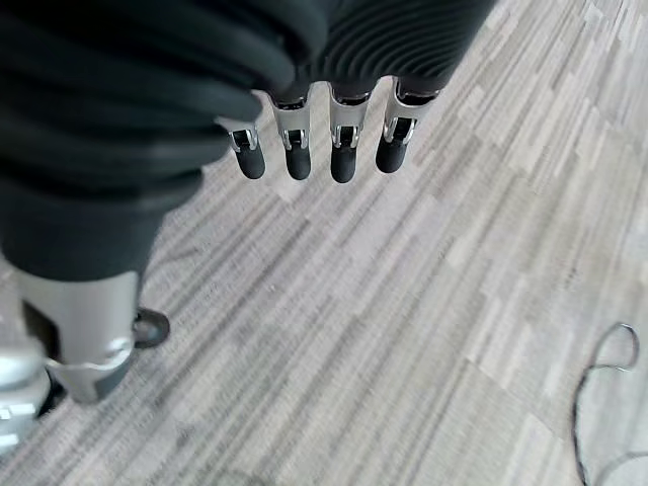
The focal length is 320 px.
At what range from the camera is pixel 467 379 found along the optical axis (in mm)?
582

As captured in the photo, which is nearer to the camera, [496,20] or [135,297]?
[135,297]

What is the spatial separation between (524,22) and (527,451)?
1.068 m

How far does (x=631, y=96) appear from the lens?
0.976 meters

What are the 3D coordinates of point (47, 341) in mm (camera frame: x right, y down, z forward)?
(-116, 37, 142)

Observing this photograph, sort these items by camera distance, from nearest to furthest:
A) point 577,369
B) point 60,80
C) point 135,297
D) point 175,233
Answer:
point 60,80, point 135,297, point 175,233, point 577,369

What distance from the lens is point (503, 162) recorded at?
29.10 inches

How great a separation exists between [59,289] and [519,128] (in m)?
0.961

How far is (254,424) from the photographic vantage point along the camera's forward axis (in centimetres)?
45.5

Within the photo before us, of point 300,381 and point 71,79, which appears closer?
point 71,79

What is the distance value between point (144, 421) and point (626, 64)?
1.620m

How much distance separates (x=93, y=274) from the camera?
0.384 feet

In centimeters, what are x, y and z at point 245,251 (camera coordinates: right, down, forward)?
(-9.9, -1.0, 50.3)

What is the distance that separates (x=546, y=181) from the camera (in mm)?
772

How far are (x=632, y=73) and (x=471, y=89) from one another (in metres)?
0.745

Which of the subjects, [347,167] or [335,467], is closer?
[347,167]

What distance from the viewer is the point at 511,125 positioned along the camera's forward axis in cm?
77.4

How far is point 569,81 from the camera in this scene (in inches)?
34.83

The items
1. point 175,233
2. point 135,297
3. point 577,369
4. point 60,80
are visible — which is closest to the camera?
point 60,80

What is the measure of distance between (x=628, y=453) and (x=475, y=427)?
16.68 inches

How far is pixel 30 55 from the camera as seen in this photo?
7.0cm

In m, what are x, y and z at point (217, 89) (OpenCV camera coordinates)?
(-0.025, -0.047, 0.088)

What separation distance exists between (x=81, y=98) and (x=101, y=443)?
0.457 metres
